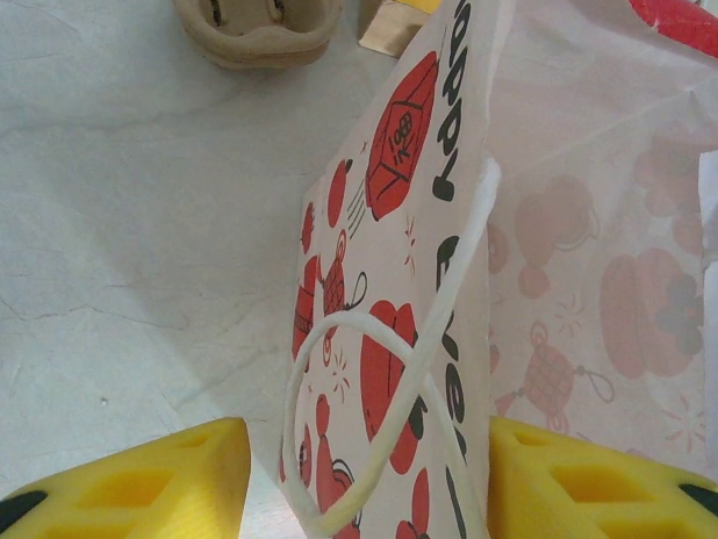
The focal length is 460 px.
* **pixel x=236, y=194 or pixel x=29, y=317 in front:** Pixel x=29, y=317.
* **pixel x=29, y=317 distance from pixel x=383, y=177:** 241 millimeters.
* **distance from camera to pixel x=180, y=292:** 304 millimeters.
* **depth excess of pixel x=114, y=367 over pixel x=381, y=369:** 129 millimeters.
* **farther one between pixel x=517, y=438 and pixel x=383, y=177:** Pixel x=383, y=177.
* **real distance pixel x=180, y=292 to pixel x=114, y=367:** 61 millimeters.
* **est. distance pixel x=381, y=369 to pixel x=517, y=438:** 78 millimeters.
